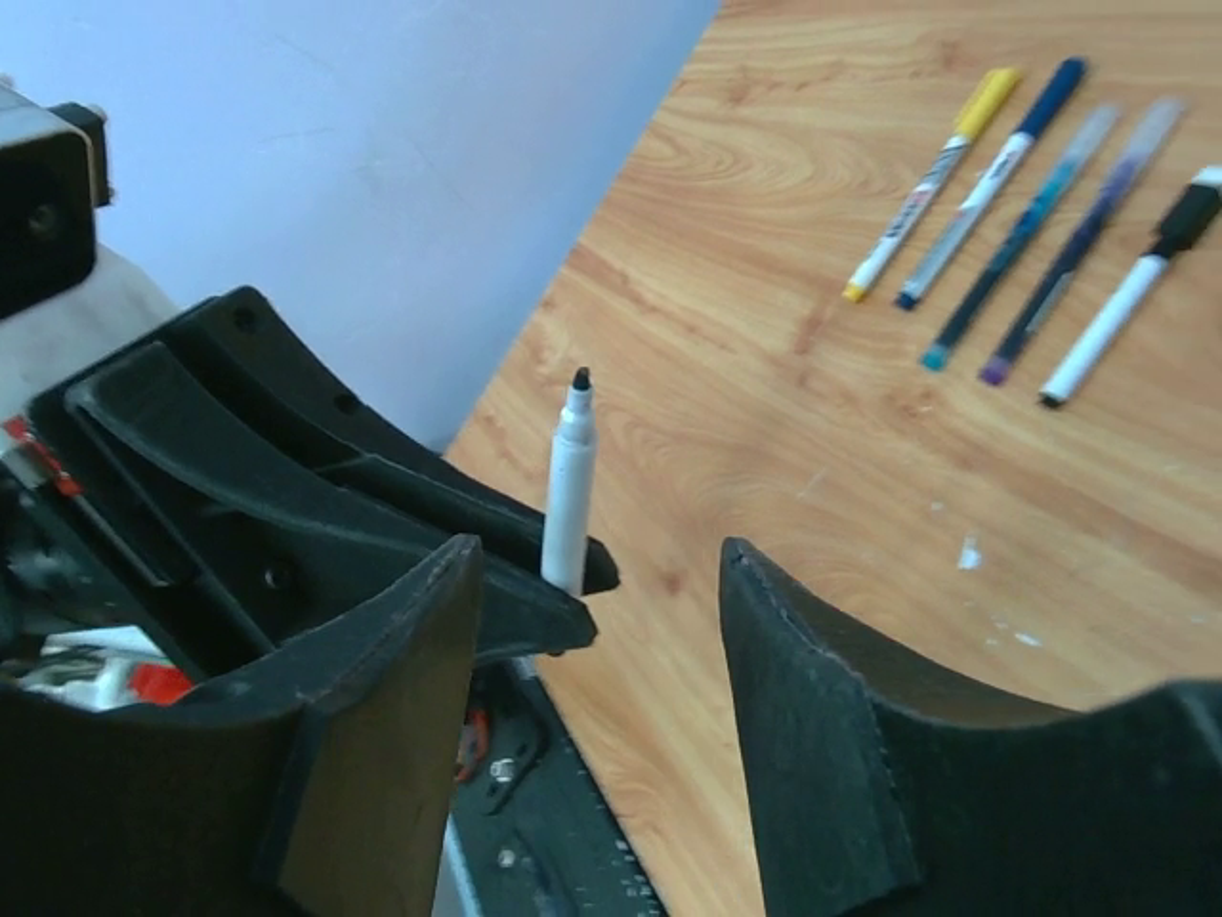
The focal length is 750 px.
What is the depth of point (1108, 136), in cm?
34.2
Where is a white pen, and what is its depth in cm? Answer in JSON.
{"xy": [575, 444], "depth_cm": 14.7}
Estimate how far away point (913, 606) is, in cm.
33.0
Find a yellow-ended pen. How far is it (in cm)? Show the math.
Position in the image: (999, 85)
Edge pixels: (848, 298), (1008, 70)
Size in the image = sqrt((1008 - 848)^2 + (298 - 70)^2) = 279 px
Actual size: about 14.2 cm
Depth = focal length * actual size / size in the image = 750 * 14.2 / 279 = 38.2 cm
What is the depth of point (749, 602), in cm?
12.1
